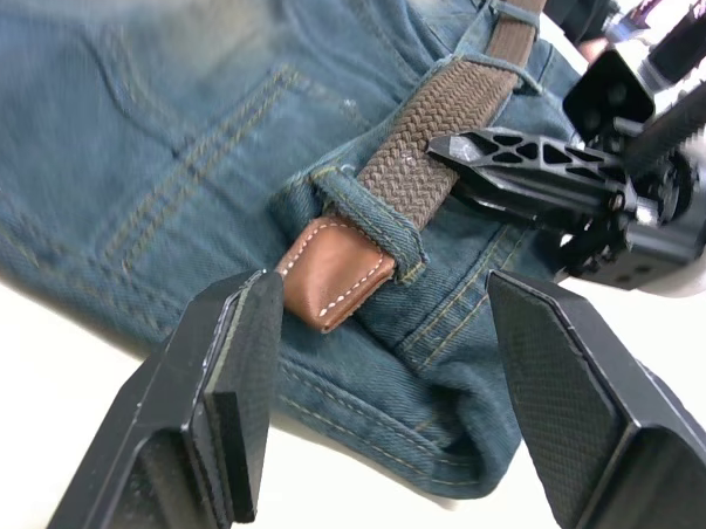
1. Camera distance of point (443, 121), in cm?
18 cm
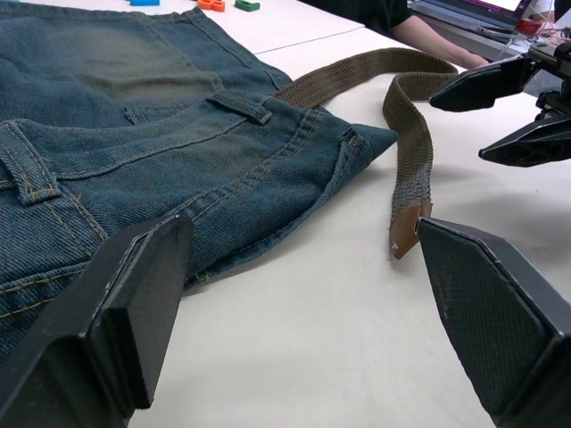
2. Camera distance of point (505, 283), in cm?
6 cm
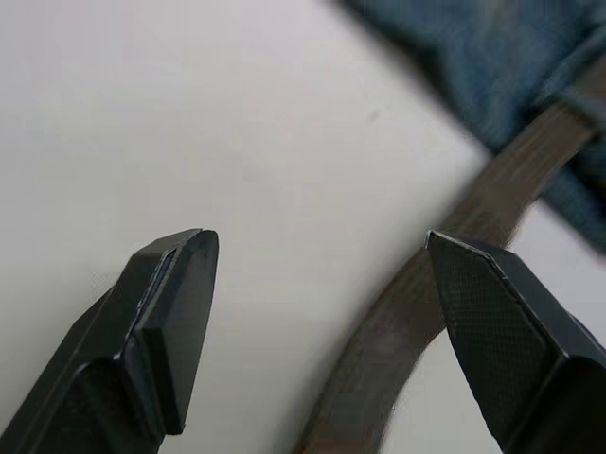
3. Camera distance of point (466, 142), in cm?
22 cm
